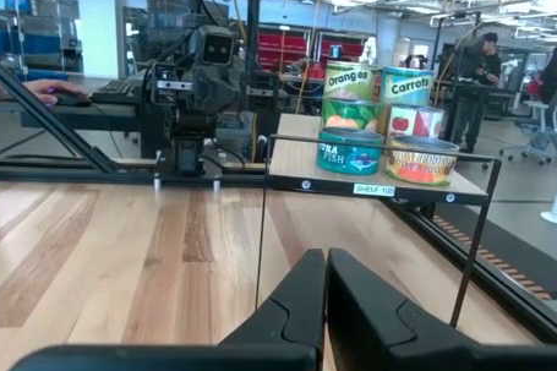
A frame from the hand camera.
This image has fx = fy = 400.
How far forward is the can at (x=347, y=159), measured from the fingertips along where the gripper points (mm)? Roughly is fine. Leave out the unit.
260

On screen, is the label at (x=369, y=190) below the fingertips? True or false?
false

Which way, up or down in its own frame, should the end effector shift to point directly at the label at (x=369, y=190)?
down

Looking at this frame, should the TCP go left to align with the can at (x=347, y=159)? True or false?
false

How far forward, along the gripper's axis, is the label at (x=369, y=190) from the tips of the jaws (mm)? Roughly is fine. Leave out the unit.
235

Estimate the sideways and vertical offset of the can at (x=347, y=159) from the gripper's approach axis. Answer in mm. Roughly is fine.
right by 42, down by 38

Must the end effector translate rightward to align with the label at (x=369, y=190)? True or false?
true

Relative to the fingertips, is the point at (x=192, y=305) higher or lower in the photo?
lower

